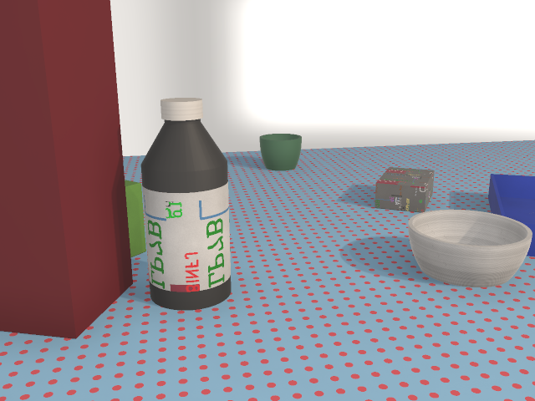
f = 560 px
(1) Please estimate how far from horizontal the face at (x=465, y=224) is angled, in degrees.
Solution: 79°.
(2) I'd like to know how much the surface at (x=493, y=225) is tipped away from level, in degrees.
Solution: 82°.
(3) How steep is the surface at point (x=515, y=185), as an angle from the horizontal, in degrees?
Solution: 90°.
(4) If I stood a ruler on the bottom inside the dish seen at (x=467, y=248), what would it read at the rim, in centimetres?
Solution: 3.4 cm.
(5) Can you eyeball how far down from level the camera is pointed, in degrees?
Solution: 16°.
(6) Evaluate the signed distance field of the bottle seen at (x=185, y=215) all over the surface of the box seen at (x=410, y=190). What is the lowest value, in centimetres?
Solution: 26.0 cm.
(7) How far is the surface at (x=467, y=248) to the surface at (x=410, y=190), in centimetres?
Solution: 21.5 cm.
